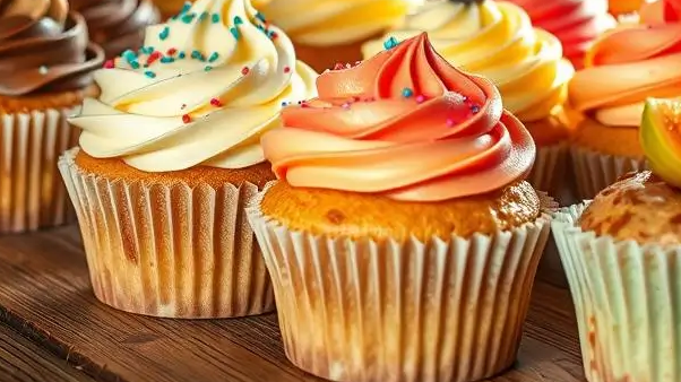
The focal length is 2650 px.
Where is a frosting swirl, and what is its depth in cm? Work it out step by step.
Position in the image: (401, 131)
Endpoints: (269, 131), (528, 133)
Apparent span = √((528 − 269)² + (133 − 131)²) = 259 px
Physical span ≈ 6.3 cm
Depth = focal length × physical span ÷ apparent span = 2650 × 6.3 ÷ 259 = 64.5 cm
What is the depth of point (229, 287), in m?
0.690
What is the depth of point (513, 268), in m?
0.644
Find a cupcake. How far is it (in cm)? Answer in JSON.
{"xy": [402, 224], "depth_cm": 63.6}
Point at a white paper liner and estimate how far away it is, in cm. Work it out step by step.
Position in the image: (402, 303)
Endpoints: (277, 303), (527, 303)
Apparent span = 527 − 277 = 250 px
Physical span ≈ 6.0 cm
Depth = focal length × physical span ÷ apparent span = 2650 × 6.0 ÷ 250 = 63.6 cm
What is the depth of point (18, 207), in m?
0.770
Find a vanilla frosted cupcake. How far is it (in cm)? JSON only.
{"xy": [184, 162], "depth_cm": 69.1}
